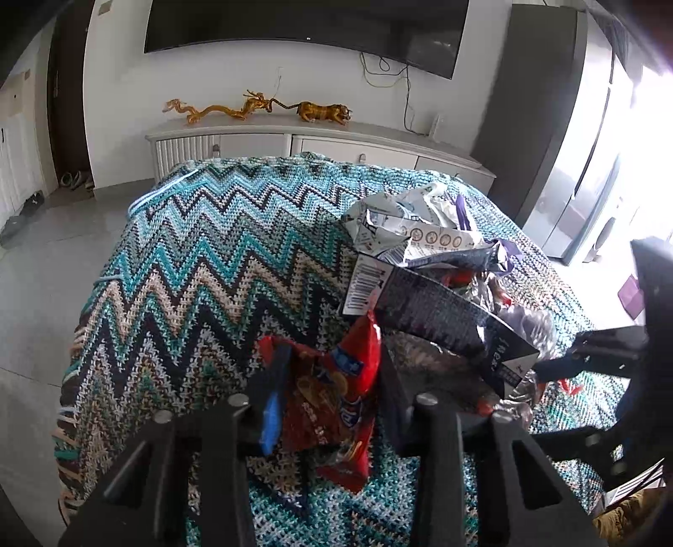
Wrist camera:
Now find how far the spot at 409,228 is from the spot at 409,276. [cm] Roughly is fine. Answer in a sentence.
The spot at 409,276 and the spot at 409,228 sit about 7 cm from each other.
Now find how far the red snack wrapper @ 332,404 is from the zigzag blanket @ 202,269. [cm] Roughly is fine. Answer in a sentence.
The zigzag blanket @ 202,269 and the red snack wrapper @ 332,404 sit about 15 cm from each other.
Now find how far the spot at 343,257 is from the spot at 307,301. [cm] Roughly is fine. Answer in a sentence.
The spot at 307,301 and the spot at 343,257 sit about 6 cm from each other.
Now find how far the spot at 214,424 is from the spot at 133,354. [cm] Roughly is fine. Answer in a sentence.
The spot at 133,354 and the spot at 214,424 sit about 11 cm from each other.
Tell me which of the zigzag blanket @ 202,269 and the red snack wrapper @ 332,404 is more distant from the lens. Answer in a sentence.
Seen from the camera, of the zigzag blanket @ 202,269 and the red snack wrapper @ 332,404 the further one is the zigzag blanket.
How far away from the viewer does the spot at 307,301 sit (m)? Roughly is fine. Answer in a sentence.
The spot at 307,301 has a depth from the camera of 0.19 m.
